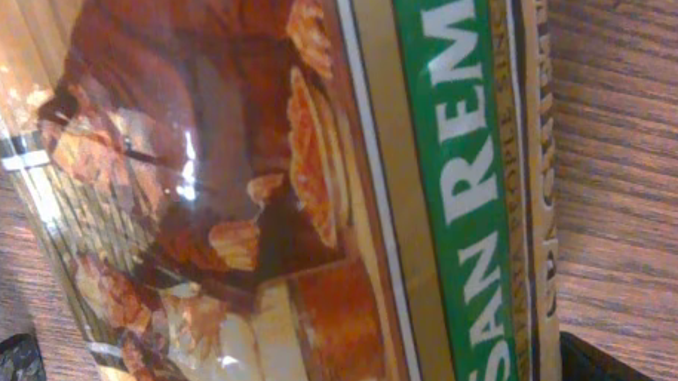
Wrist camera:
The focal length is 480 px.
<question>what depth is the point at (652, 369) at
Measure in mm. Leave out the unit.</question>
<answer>115</answer>
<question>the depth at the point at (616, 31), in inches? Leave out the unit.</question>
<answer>3.6</answer>
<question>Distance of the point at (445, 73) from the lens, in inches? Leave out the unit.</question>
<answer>1.9</answer>
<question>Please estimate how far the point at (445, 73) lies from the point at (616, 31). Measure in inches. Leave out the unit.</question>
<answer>2.3</answer>
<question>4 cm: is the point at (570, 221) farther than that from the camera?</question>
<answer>yep</answer>
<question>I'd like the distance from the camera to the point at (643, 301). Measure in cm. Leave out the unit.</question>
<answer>10.9</answer>
